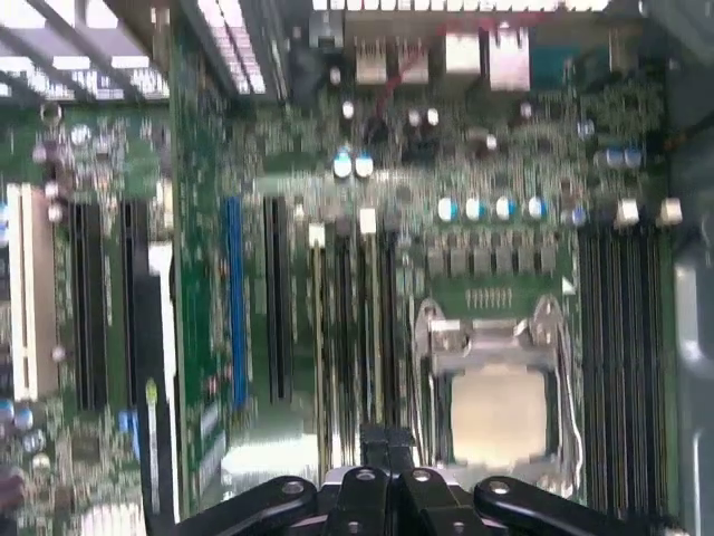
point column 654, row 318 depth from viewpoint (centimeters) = 20.4
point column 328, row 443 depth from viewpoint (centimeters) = 19.6
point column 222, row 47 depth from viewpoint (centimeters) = 14.8
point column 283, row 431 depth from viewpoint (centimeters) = 19.7
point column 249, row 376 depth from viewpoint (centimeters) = 19.6
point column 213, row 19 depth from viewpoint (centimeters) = 13.2
